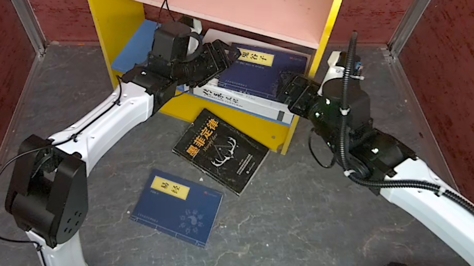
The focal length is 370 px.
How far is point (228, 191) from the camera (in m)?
0.919
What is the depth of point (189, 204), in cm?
89.1
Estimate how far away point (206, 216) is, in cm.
87.0
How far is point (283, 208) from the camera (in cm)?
89.5
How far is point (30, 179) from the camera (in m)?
0.484
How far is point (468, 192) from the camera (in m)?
0.949
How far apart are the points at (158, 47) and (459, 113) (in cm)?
82.6
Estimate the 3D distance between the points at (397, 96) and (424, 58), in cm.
14.4
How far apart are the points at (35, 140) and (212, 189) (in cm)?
52.7
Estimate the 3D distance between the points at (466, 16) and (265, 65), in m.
0.554
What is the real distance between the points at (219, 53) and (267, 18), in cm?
12.0
